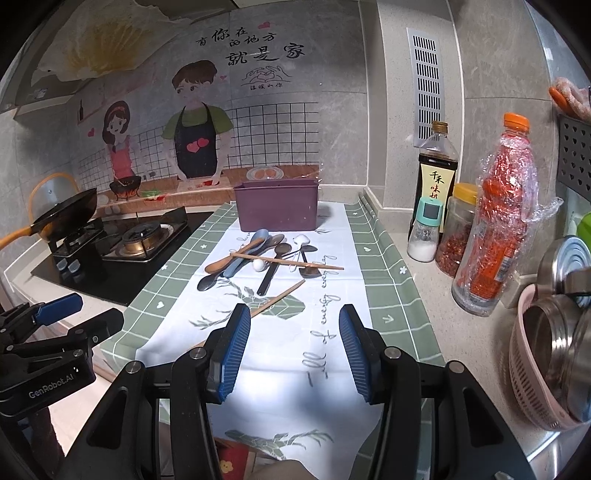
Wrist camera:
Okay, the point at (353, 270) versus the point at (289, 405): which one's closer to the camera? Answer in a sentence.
Out of the point at (353, 270) and the point at (289, 405), closest to the camera is the point at (289, 405).
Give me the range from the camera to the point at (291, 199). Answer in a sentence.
Along the camera's viewing axis, the point at (291, 199) is 48.0 cm out.
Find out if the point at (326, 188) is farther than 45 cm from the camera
yep
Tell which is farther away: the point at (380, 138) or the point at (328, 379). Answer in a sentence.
Checking the point at (380, 138) against the point at (328, 379), the farther from the camera turns out to be the point at (380, 138).
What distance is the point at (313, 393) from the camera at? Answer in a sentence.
In camera coordinates, the point at (313, 393) has a depth of 18.4 cm.
